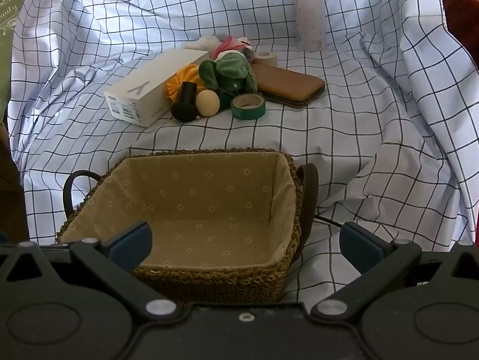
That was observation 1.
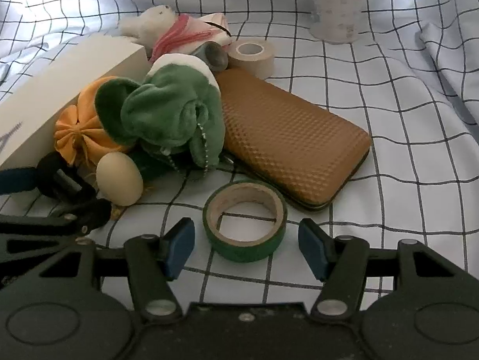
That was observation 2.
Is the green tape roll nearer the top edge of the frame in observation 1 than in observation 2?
Yes
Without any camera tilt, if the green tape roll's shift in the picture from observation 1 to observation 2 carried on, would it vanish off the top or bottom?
Bottom
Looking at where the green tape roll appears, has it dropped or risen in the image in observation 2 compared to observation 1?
Dropped
